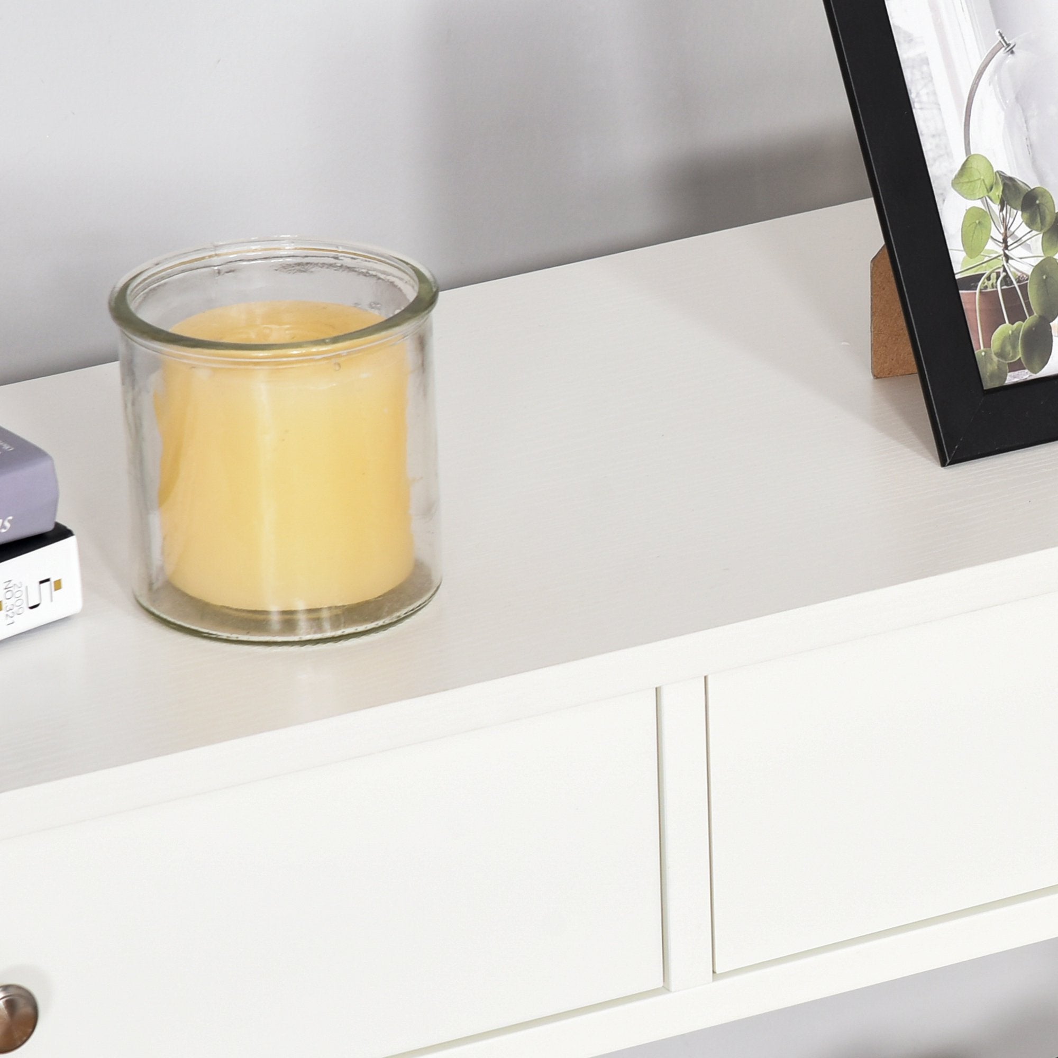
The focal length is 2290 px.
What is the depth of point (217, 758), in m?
0.664
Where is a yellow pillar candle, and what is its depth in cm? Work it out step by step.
Pixel: (285, 462)
Edges: (283, 301), (285, 608)
Size in the image = sqrt((285 - 283)^2 + (608 - 301)^2) = 307 px
Actual size: about 9.3 cm
Distance = focal length * actual size / size in the image = 2290 * 9.3 / 307 = 69.4 cm
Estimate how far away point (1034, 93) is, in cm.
80.1
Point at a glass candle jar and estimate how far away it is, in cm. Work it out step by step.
Pixel: (281, 439)
Edges: (265, 242), (297, 639)
Size in the image = sqrt((297 - 265)^2 + (639 - 242)^2) = 398 px
Actual size: about 12.2 cm
Distance = focal length * actual size / size in the image = 2290 * 12.2 / 398 = 70.2 cm
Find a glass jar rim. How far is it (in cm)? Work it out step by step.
Pixel: (271, 347)
Edges: (109, 306), (436, 296)
Size in the image = sqrt((436 - 109)^2 + (306 - 296)^2) = 327 px
Actual size: about 10.0 cm
Distance = focal length * actual size / size in the image = 2290 * 10.0 / 327 = 70.0 cm
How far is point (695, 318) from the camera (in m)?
0.901
